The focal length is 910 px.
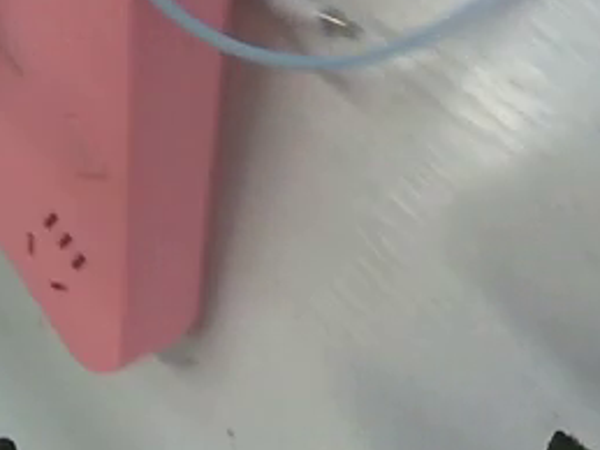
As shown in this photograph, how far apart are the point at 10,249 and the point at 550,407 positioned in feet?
0.490

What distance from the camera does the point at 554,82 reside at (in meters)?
0.199

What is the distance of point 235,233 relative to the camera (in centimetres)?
25.0

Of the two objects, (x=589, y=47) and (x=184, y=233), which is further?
(x=184, y=233)

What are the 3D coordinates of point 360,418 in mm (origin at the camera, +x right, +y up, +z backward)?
(16, -53, -244)

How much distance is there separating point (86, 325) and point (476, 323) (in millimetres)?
102

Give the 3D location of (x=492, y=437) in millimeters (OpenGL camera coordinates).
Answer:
(49, -54, -226)

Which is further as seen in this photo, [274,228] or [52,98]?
[274,228]

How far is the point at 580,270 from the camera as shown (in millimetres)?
205

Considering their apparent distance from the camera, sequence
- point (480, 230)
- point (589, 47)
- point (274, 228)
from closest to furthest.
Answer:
point (589, 47)
point (480, 230)
point (274, 228)

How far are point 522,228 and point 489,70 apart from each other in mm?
36

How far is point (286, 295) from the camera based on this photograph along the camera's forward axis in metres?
0.247

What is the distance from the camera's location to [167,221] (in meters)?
0.228

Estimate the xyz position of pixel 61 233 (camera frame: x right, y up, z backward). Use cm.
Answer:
(-6.1, -0.3, -23.5)

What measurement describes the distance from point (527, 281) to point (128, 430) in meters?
0.144

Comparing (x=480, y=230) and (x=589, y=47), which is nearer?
(x=589, y=47)

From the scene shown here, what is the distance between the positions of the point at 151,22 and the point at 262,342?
0.096 metres

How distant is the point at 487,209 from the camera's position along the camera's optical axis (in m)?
0.213

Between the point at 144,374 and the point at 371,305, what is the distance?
8.5cm

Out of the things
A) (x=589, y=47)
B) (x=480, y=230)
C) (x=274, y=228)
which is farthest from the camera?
(x=274, y=228)

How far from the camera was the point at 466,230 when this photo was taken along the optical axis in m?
0.217

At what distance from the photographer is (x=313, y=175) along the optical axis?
9.21 inches

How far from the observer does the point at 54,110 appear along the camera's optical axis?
0.720 feet
